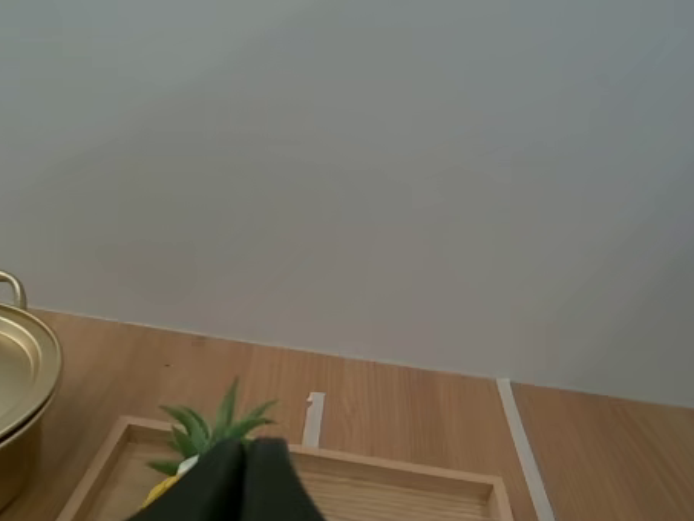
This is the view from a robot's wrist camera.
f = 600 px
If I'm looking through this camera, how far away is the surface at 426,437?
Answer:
approx. 45.4 centimeters
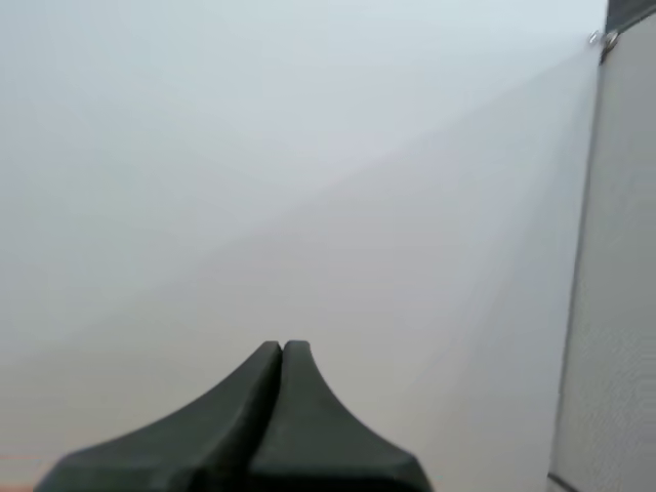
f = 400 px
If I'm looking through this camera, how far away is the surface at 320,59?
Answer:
approx. 46.7 centimeters
